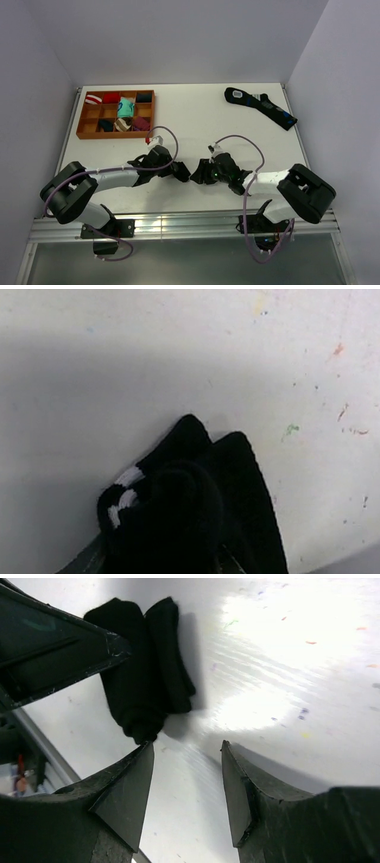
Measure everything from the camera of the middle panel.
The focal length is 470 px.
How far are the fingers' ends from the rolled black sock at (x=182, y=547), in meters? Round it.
0.02 meters
